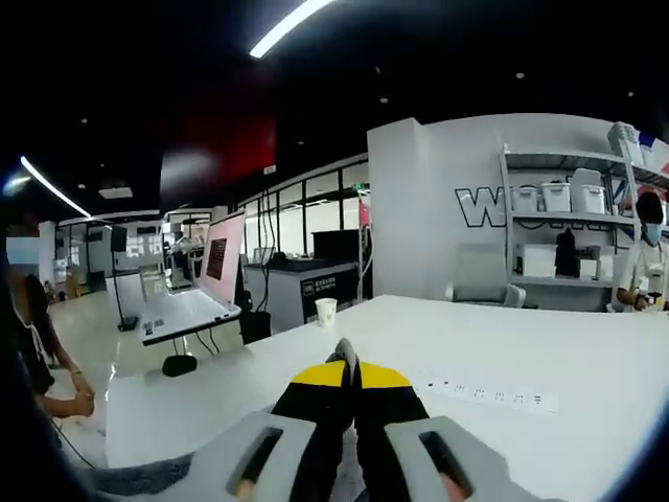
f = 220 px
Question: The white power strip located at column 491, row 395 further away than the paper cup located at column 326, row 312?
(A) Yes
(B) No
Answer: B

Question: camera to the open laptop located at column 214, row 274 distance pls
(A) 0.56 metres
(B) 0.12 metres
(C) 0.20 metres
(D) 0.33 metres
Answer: A

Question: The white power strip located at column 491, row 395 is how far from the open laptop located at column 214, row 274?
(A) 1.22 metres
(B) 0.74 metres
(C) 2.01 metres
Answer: B

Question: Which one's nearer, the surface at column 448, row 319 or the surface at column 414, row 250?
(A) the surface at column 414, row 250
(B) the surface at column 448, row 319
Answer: B

